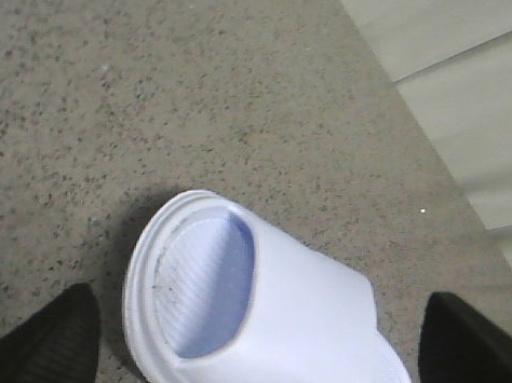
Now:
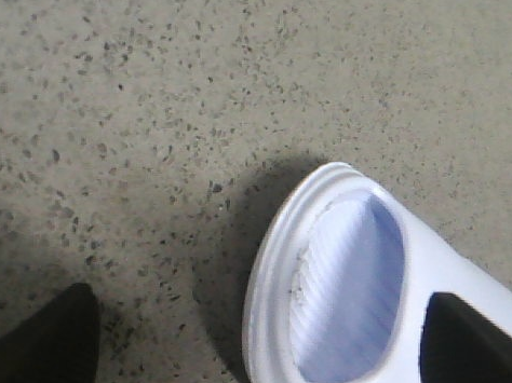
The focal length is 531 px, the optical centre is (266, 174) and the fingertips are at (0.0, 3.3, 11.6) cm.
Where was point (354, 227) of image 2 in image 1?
[221, 239]
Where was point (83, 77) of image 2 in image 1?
out of view
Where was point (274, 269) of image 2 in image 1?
[140, 272]
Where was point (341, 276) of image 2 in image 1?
[214, 279]
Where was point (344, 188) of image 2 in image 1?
[197, 207]
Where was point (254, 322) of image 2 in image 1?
[129, 315]
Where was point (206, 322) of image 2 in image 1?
[98, 329]
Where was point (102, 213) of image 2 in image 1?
out of view
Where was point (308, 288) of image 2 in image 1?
[180, 289]
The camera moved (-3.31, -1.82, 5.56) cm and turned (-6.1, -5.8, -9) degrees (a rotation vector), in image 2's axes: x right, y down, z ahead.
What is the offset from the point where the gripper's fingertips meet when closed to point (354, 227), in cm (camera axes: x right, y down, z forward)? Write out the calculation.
In image 1: (221, 239)
Lens distortion: small
Without the rotation = (221, 239) rotated by (6.1, 5.8, 9) degrees = (270, 179)
Parallax in x = 270 - 354 = -84 px
Pixels from centre = 270 - 266 = 4 px
Depth = (focal length * move right - pixels from centre * move ahead) / parallax = (531 * (-3.31) - 4 * 5.56) / (-84) = (-1757.61 - 22.24) / (-84) = -1779.85 / (-84) = 21.2 cm
Right of the camera = (x - centre x) * depth / focal length = (354 - 266) * 21.2 / 531 = 3.5 cm
Down from the camera = (y - centre y) * depth / focal length = (227 - 174) * 21.2 / 531 = 2.1 cm
From the fingertips = (right, down, depth) - fingertips = (3.5, 2.1, 21.2) - (0.0, 3.3, 11.6) = (3.5, -1.2, 9.6) cm
Between the fingers? no
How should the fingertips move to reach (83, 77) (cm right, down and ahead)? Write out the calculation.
In image 1: out of view, so can't triangulate
Depth: about 14.5 cm
Right of the camera = (x - centre x) * depth / focal length = (83 - 266) * 14.5 / 531 = -5.0 cm
Down from the camera = (y - centre y) * depth / focal length = (77 - 174) * 14.5 / 531 = -2.6 cm
From the fingertips = (right, down, depth) - fingertips = (-5.0, -2.6, 14.5) - (0.0, 3.3, 11.6) = (-5.0, -5.9, 2.9) cm
Between the fingers? no
